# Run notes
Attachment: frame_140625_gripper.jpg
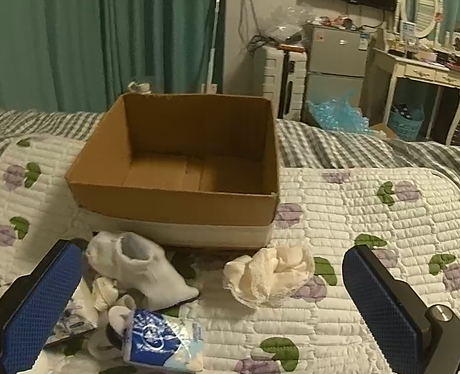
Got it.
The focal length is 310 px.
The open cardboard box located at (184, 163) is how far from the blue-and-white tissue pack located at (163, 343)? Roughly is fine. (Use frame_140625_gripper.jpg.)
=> It's about 29cm.
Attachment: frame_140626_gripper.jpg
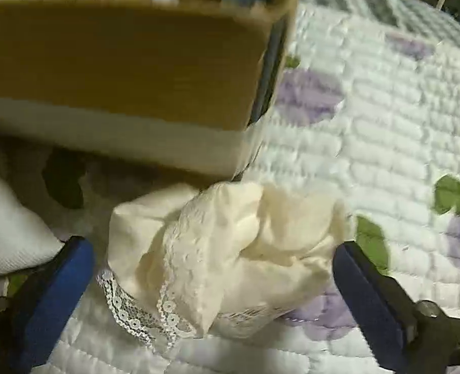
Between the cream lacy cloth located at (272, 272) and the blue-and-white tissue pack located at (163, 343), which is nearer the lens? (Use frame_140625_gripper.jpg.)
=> The blue-and-white tissue pack is closer to the camera.
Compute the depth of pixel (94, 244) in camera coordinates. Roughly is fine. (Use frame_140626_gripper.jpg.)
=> Close to 14cm.
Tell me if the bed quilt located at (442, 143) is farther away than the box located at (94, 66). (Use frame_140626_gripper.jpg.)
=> yes
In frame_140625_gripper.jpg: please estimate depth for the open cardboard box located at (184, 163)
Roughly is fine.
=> Depth: 47cm.
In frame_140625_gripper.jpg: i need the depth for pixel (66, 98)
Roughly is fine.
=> I'd estimate 159cm.
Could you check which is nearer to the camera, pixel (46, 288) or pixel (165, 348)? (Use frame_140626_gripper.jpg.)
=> Pretty sure it's pixel (46, 288).
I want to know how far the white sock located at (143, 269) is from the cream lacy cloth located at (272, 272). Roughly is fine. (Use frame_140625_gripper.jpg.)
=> roughly 13cm
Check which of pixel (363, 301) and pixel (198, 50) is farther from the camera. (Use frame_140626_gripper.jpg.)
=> Pixel (363, 301), I'd say.
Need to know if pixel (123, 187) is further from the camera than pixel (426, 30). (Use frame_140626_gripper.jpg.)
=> no
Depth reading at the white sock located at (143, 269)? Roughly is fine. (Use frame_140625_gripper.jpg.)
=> I'd estimate 30cm.
